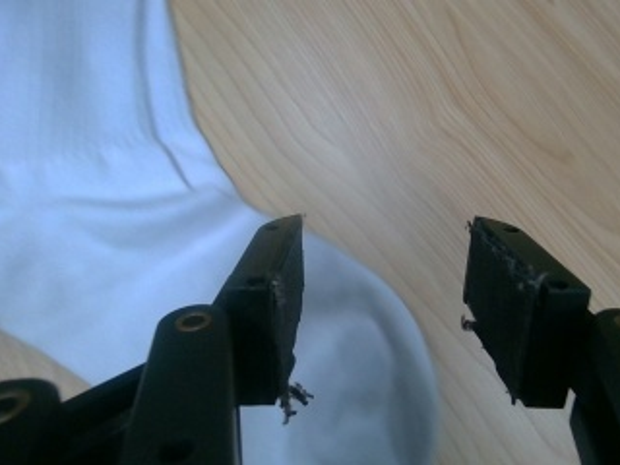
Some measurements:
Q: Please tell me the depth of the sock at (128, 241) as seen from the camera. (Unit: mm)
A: roughly 167 mm
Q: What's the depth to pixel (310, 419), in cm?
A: roughly 15.6 cm
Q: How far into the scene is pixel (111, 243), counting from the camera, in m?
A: roughly 0.166 m
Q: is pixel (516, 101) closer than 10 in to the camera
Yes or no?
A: yes
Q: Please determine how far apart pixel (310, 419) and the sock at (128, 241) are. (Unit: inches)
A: roughly 3.8 in
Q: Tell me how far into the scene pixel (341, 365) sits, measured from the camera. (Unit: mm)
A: roughly 162 mm
